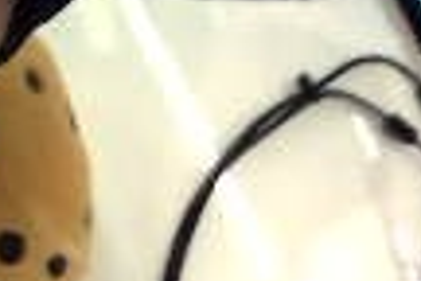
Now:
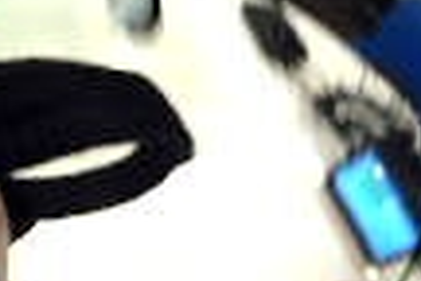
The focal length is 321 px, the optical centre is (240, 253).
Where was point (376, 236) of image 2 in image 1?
out of view
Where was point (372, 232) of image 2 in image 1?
out of view
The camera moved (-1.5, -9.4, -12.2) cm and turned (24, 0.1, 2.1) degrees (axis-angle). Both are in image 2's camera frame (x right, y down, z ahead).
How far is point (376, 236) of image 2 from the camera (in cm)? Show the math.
Match in image 1: out of view, so can't triangulate
Estimated depth ≈ 35.8 cm
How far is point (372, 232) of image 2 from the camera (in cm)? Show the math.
Match in image 1: out of view, so can't triangulate
Estimated depth ≈ 35.9 cm
